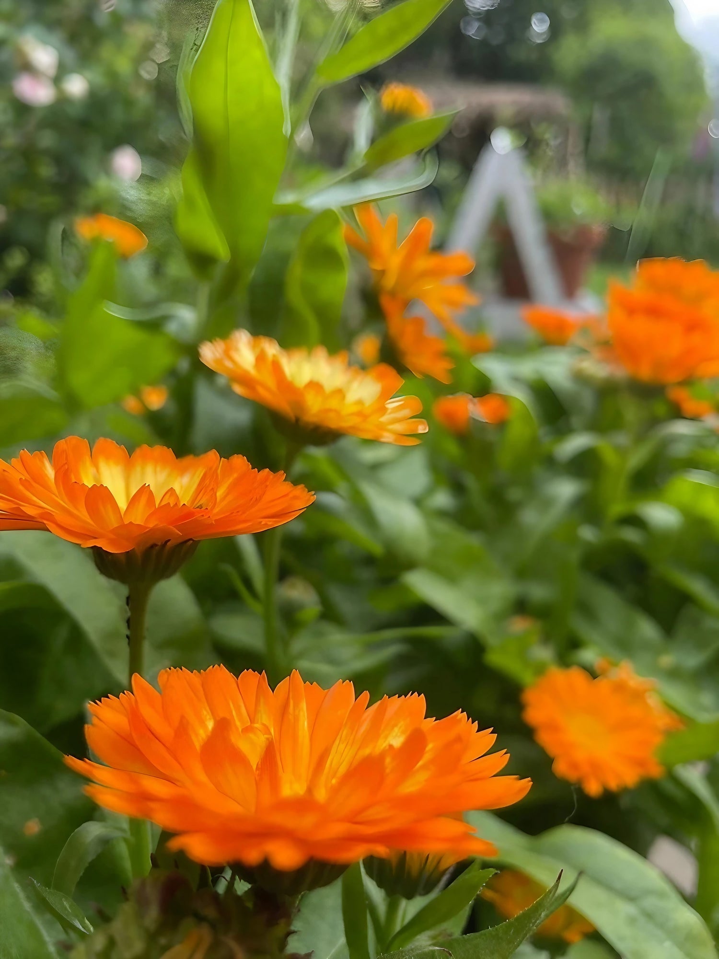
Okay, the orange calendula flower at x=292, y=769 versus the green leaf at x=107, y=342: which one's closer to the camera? The orange calendula flower
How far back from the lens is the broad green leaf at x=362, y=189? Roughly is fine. Around 13in
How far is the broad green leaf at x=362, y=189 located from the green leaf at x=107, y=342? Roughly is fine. Around 3in
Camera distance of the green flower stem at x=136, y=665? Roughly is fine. Around 9in
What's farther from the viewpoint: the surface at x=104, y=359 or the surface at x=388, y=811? The surface at x=104, y=359
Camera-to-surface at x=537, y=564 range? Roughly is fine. Around 16in
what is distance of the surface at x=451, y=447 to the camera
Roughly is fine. Around 18in
